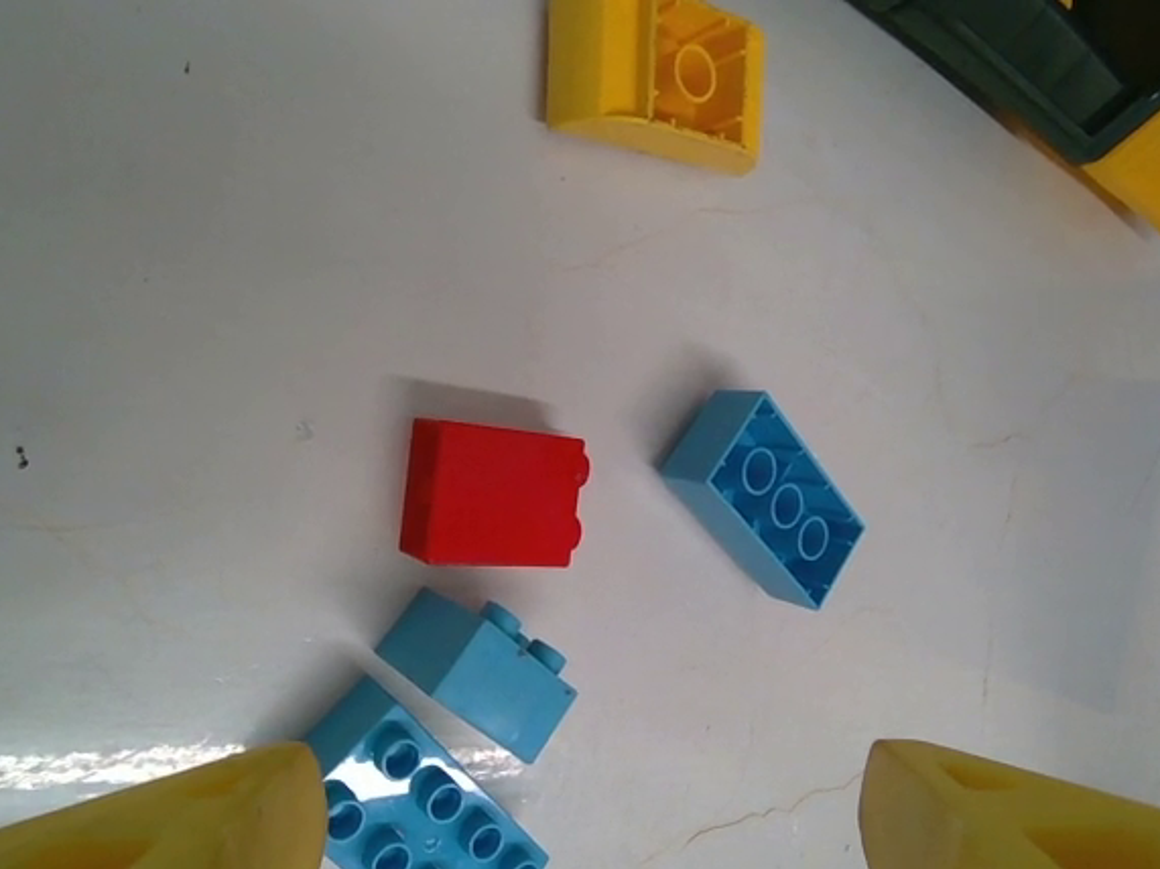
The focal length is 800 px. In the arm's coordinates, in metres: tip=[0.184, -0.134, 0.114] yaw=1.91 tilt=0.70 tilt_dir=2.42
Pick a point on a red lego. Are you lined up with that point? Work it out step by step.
Red lego: pixel (498, 496)
Where the gripper would land if it went straight down: (315, 602)
Gap right in the image ≈ 0.037 m
Gap up in the image ≈ 0.022 m
Image right, in the arm's axes = (cos(yaw), sin(yaw)) = (cos(1.91), sin(1.91)) = (-0.333, 0.943)
Image up, in the arm's axes = (-sin(yaw), cos(yaw)) = (-0.943, -0.333)
Move = gap right × image right + gap up × image up = 0.037 × (-0.333, 0.943) + 0.022 × (-0.943, -0.333) = (-0.033, 0.028) m
Target = tip + move = (0.184, -0.134) + (-0.033, 0.028) = (0.151, -0.106) m
Distance to move = √((-0.033)² + 0.028²) = 0.043 m
Lined up (within 0.02 m)? 0.043 ≥ 0.02, so no
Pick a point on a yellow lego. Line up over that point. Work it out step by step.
Yellow lego: pixel (655, 82)
Where the gripper would land if it went straight down: (315, 602)
Gap right in the image ≈ 0.082 m
Gap up in the image ≈ 0.119 m
Image right, in the arm's axes = (cos(yaw), sin(yaw)) = (cos(1.91), sin(1.91)) = (-0.333, 0.943)
Image up, in the arm's axes = (-sin(yaw), cos(yaw)) = (-0.943, -0.333)
Move = gap right × image right + gap up × image up = 0.082 × (-0.333, 0.943) + 0.119 × (-0.943, -0.333) = (-0.140, 0.038) m
Target = tip + move = (0.184, -0.134) + (-0.140, 0.038) = (0.044, -0.096) m
Distance to move = √((-0.140)² + 0.038²) = 0.145 m
Lined up already (within 0.02 m)? 0.145 ≥ 0.02, so no
